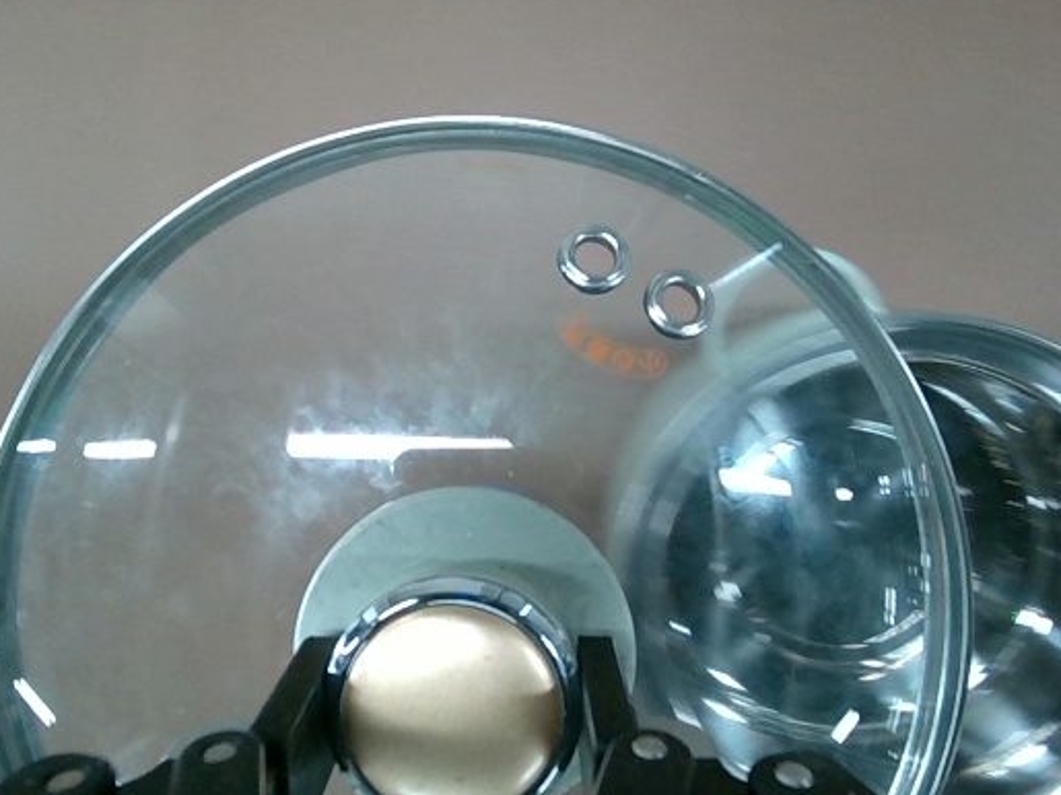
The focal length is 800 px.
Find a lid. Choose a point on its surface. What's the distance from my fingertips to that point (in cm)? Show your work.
Where the fingertips would meet: pixel (456, 679), depth ≈ 16.4 cm
Lid: pixel (256, 384), depth ≈ 21.4 cm
Forward = object depth − fingertip depth = 21.4 − 16.4 = 5.0 cm
Right of the fingertips ≈ -5.7 cm
Down from the fingertips ≈ -6.0 cm
Total distance = √(forward² + right² + down²) = √(5.0² + (-5.7)² + (-6.0)²) = 9.7 cm
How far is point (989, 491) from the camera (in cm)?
36.0
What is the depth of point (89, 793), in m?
0.10
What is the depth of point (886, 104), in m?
0.44
